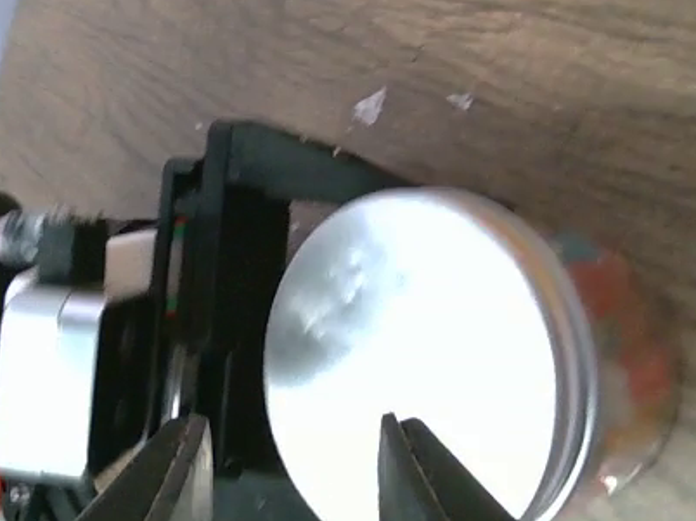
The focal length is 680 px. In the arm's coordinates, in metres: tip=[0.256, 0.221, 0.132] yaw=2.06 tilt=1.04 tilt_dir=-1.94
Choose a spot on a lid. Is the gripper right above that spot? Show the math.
Lid: pixel (407, 312)
Spot straight below the gripper: (505, 442)
Offset right in the image ≈ -0.022 m
Offset up in the image ≈ 0.027 m
Image right, in the arm's axes = (cos(yaw), sin(yaw)) = (cos(2.06), sin(2.06)) = (-0.470, 0.883)
Image up, in the arm's axes = (-sin(yaw), cos(yaw)) = (-0.883, -0.470)
Move = offset right · image right + offset up · image up = -0.022 · (-0.470, 0.883) + 0.027 · (-0.883, -0.470) = (-0.014, -0.032) m
Target = tip + move = (0.256, 0.221) + (-0.014, -0.032) = (0.242, 0.189) m
Length of the move = √((-0.014)² + (-0.032)²) = 0.035 m
Lined up (within 0.02 m)? 0.035 ≥ 0.02, so no
